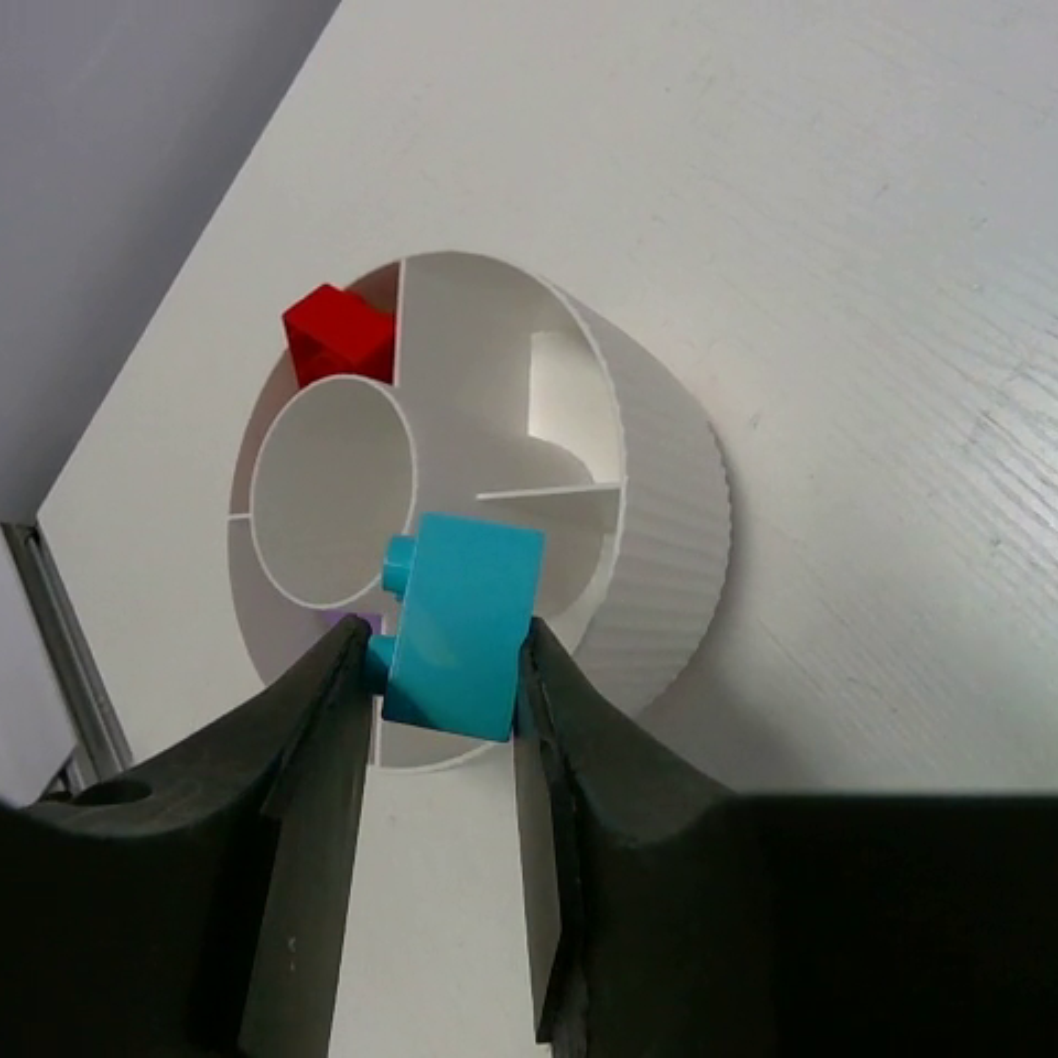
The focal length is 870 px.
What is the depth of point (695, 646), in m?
0.26
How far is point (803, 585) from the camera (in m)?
0.27
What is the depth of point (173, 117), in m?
0.47
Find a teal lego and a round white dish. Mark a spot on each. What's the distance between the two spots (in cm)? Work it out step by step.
Teal lego: at (463, 624), depth ≈ 13.0 cm
Round white dish: at (668, 530), depth ≈ 22.0 cm
Gap in the image plane ≈ 5.3 cm
Depth gap = 22.0 - 13.0 = 9.0 cm
Straight-line distance = √(gap in the image plane² + depth gap²) = √(5.3² + 9.0²) = 10.4 cm
